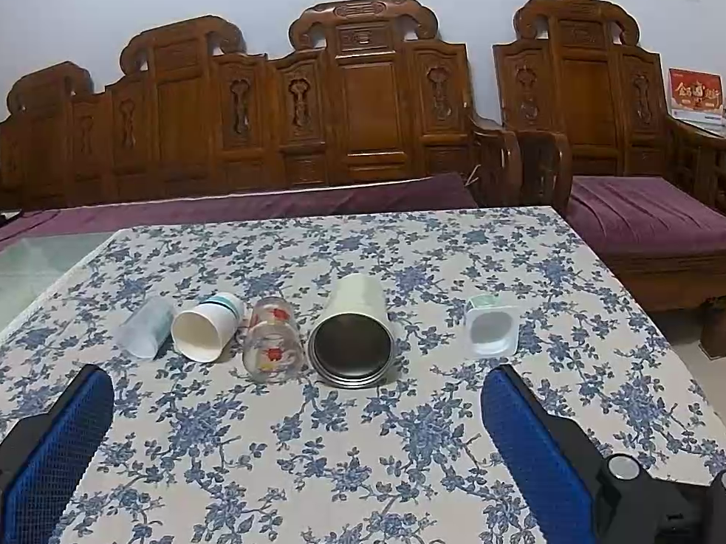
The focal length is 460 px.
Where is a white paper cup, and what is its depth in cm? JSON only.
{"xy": [203, 328], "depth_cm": 53.3}
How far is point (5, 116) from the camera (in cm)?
191.4
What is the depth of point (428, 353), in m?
0.505
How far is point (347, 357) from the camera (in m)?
0.480
